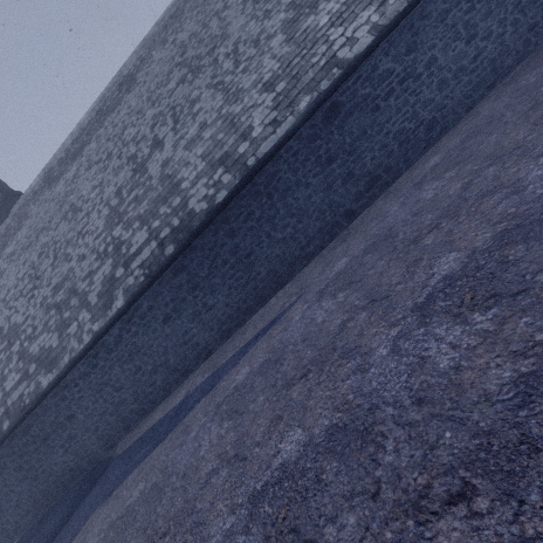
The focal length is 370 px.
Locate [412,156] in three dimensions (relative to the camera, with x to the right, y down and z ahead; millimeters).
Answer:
(3605, -2913, 10212)

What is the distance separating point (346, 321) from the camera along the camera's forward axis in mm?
6379

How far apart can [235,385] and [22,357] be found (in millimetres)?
8579

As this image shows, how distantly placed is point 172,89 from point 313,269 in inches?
315

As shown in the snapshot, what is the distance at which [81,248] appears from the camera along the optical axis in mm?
12506

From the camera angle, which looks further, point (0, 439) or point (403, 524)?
point (0, 439)

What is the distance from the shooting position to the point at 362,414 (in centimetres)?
432

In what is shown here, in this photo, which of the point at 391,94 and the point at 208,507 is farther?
the point at 391,94

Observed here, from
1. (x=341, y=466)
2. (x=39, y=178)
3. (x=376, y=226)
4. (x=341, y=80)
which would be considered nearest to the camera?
(x=341, y=466)

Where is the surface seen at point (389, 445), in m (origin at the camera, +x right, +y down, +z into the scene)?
(1.19, 1.76, 3.69)

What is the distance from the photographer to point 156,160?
1198 cm

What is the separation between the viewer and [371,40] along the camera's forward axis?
939 centimetres

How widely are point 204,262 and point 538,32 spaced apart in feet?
32.1

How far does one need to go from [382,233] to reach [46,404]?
36.2 ft

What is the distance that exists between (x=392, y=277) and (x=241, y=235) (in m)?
5.01

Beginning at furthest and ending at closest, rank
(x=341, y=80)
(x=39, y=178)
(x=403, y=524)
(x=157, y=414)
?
1. (x=39, y=178)
2. (x=157, y=414)
3. (x=341, y=80)
4. (x=403, y=524)

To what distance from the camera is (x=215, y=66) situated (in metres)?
12.1

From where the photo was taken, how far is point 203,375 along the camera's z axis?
10.2 metres

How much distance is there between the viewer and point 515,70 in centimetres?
980

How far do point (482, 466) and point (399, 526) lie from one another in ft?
2.72

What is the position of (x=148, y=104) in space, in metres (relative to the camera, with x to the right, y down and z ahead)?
(-4.32, -5.74, 13.47)

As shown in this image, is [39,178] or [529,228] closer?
[529,228]

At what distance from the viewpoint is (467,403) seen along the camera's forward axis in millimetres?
3439
